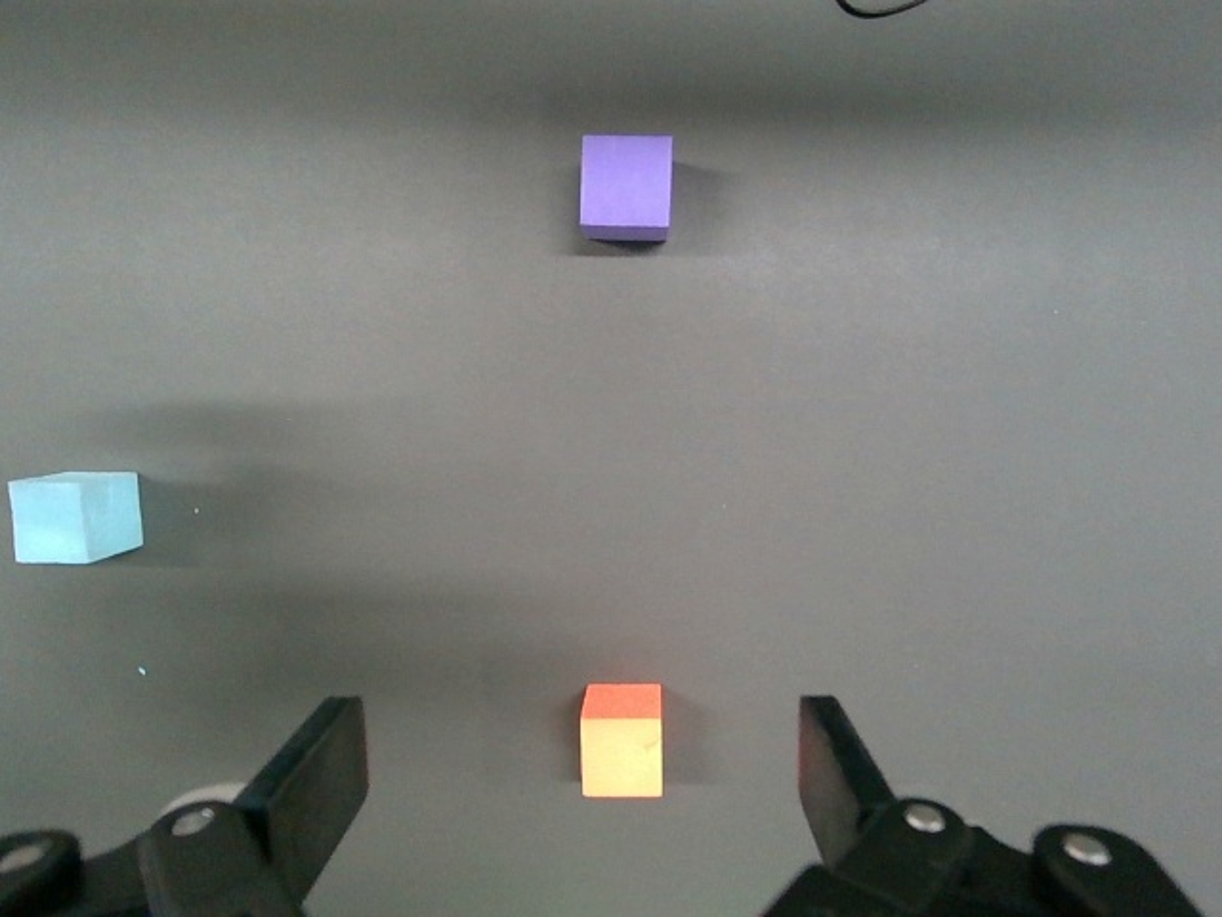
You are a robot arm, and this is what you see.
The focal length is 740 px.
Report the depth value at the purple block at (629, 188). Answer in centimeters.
50.5

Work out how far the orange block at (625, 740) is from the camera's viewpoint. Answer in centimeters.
55.3

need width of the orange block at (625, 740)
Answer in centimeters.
6.3

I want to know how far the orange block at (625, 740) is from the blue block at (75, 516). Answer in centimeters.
44.8

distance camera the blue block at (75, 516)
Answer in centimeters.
55.4

